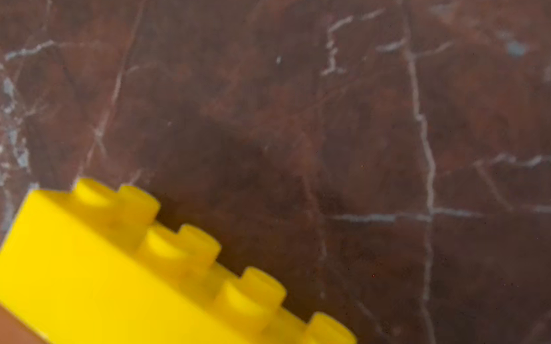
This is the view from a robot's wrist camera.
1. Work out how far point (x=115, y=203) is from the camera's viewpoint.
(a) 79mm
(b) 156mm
a
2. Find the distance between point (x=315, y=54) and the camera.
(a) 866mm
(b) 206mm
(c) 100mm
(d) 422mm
c
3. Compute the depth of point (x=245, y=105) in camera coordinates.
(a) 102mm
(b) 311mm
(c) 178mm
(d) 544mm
a
